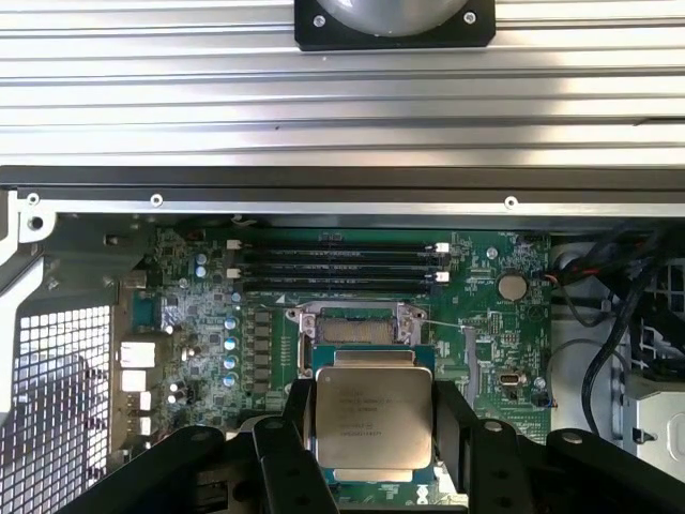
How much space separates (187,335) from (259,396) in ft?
0.233

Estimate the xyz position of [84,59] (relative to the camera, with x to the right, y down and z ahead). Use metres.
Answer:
(-0.216, -0.170, 0.349)

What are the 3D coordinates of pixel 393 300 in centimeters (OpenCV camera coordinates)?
(3.8, 2.8, 31.0)

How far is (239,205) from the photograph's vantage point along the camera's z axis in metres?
0.164

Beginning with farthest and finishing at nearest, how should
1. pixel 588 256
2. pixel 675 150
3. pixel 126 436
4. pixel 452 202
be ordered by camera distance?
pixel 675 150, pixel 126 436, pixel 588 256, pixel 452 202

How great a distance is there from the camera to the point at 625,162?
33.5 cm

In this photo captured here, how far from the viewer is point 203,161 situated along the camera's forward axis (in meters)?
0.346

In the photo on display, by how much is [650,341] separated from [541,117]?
7.37 inches

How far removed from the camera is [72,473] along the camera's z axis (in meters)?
0.240

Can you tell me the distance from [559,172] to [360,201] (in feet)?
0.253

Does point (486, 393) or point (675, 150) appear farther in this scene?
point (675, 150)

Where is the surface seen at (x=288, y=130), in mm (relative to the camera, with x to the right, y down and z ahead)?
(-44, -108, 345)

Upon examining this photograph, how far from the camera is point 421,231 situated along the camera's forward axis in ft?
1.024

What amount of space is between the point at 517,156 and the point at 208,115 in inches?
10.03

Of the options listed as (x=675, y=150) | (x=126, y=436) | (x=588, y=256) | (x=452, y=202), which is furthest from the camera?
(x=675, y=150)

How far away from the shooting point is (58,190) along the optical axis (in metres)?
0.167

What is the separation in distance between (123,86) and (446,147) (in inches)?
10.72

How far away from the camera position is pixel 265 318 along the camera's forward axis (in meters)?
0.309

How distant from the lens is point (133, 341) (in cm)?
29.1

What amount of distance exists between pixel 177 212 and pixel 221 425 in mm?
206

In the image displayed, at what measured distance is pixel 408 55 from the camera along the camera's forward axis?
34.1 cm

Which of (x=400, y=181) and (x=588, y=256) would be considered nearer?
(x=400, y=181)
